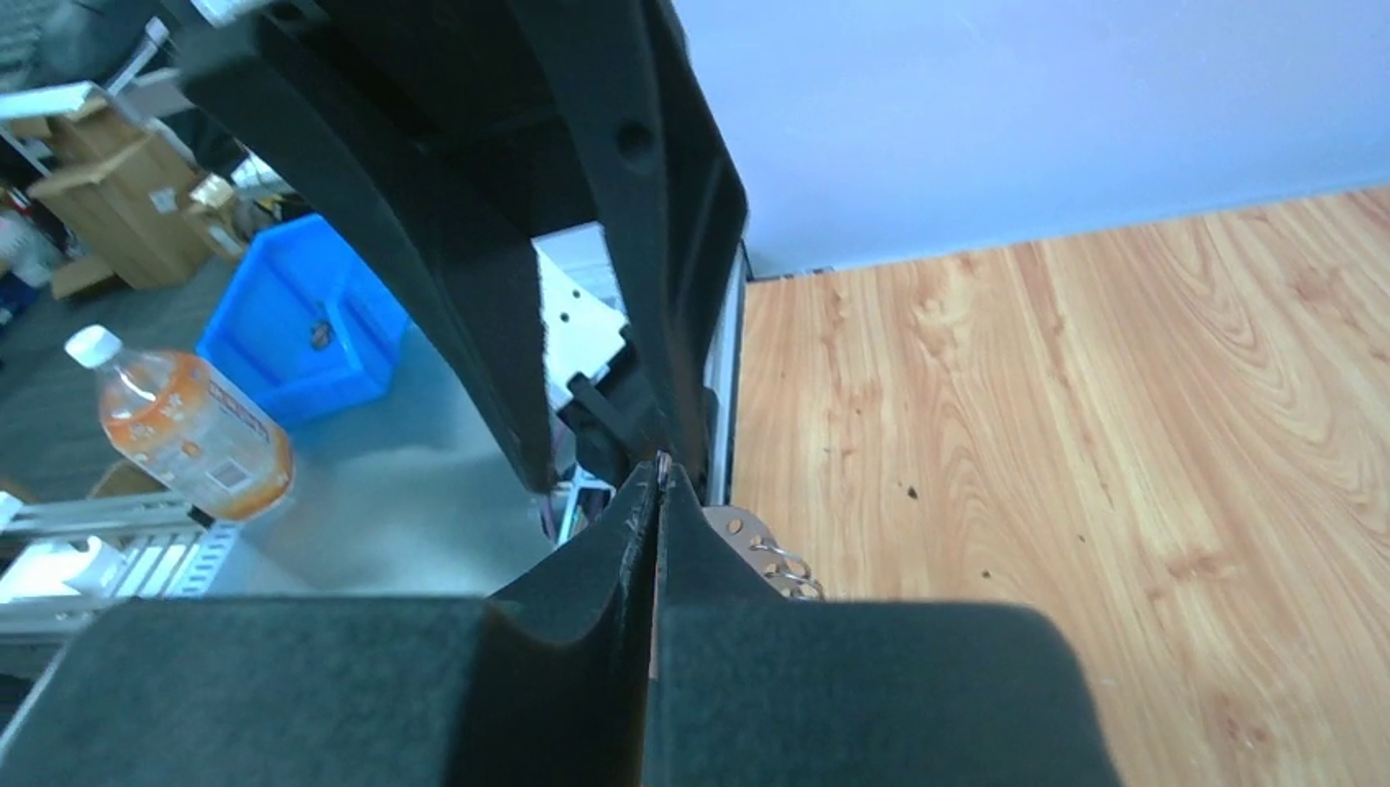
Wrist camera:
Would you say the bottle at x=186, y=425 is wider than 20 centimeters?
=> No.
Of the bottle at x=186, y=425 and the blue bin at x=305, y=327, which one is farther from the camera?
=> The blue bin.
